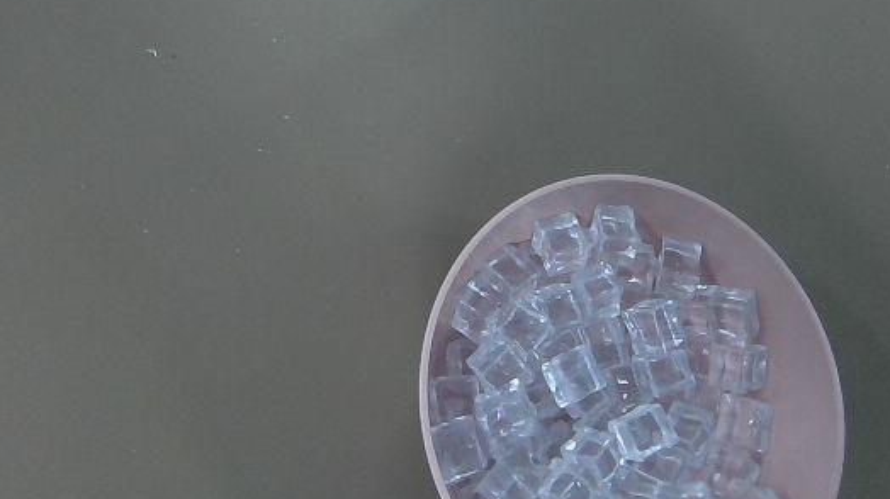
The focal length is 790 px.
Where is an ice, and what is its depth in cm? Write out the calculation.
Pixel: (561, 240)
Edge pixels: (548, 217), (575, 271)
Size in the image = √((575 - 548)² + (271 - 217)²) = 60 px
True size ≈ 3.1 cm
Depth = focal length × true size / size in the image = 790 × 3.1 / 60 = 40.8 cm
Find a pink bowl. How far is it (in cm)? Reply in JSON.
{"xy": [802, 467], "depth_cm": 36.8}
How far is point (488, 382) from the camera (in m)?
0.376
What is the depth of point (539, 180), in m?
0.479
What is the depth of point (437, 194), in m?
0.463
